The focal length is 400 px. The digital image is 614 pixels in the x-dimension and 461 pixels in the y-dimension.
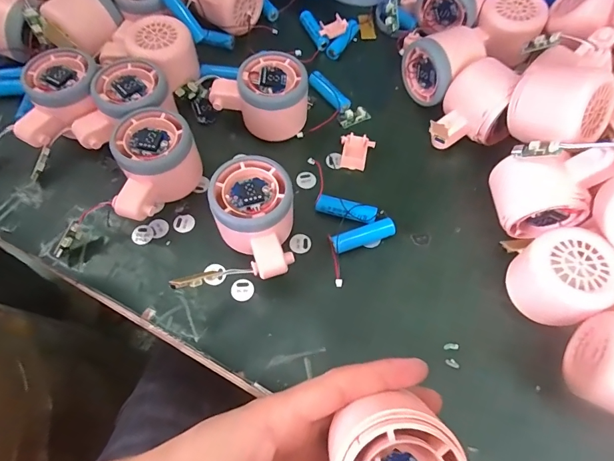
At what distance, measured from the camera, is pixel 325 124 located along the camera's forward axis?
14.26 inches

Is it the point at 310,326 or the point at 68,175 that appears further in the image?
the point at 68,175

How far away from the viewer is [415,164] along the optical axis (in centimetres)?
35.5

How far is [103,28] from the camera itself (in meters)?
0.365

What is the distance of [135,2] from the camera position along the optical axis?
1.220 ft

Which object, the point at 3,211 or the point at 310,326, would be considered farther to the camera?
the point at 3,211

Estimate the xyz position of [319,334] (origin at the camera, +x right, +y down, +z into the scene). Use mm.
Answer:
(9, 73, 277)

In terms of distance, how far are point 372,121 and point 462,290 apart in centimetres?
17.5

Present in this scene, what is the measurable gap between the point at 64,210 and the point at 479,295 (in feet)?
1.086

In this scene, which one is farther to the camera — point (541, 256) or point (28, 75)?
point (28, 75)

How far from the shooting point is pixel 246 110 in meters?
0.348

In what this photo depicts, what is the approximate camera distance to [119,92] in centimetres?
31.5

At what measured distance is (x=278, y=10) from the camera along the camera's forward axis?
42.8cm

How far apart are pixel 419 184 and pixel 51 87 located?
314 millimetres

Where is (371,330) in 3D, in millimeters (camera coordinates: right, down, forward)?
(45, 70, 279)

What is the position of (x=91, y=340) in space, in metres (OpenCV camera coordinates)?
(-0.340, 0.173, 0.625)

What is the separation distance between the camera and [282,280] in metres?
0.299

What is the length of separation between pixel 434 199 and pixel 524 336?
0.125 m

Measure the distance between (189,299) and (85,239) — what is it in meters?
0.098

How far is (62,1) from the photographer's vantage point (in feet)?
1.168

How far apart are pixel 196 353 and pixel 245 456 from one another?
0.112m

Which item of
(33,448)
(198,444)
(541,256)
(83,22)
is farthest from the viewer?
(33,448)

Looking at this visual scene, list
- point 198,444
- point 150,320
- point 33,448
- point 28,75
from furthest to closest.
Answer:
point 33,448 → point 28,75 → point 150,320 → point 198,444
